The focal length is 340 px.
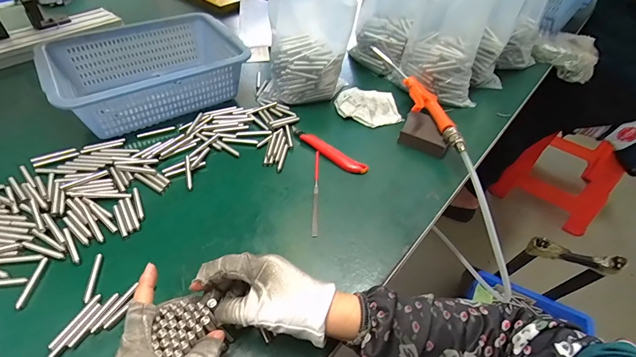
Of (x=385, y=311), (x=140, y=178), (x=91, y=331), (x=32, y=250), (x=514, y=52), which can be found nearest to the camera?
(x=385, y=311)

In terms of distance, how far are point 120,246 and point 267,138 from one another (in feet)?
0.866

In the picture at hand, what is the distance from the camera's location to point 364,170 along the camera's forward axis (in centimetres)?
52.1

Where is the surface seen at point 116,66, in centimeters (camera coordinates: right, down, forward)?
(-40.3, -22.5, 67.5)

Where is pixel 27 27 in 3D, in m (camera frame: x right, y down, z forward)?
(-0.668, -0.347, 0.774)

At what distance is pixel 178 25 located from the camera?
2.314ft

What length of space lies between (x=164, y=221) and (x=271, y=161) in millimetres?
174

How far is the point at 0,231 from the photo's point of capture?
1.376 feet

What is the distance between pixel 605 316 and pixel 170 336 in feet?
6.519

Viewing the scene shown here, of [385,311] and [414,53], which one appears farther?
[414,53]

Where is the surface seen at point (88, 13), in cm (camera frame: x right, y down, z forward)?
(-58.3, -41.9, 85.7)

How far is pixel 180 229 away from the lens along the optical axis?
433mm

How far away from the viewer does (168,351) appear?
27.8 cm

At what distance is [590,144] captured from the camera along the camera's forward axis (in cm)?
194.9

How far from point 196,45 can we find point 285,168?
402 millimetres

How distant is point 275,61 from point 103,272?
0.421 m

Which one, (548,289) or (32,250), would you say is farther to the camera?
(548,289)

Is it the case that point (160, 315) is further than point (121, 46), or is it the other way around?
point (121, 46)

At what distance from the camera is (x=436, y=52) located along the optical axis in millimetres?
635

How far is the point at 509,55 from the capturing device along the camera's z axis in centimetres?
80.2

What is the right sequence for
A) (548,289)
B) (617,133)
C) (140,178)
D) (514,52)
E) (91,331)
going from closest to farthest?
(91,331)
(140,178)
(514,52)
(548,289)
(617,133)

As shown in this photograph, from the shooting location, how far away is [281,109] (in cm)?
63.0

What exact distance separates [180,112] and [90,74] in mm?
205
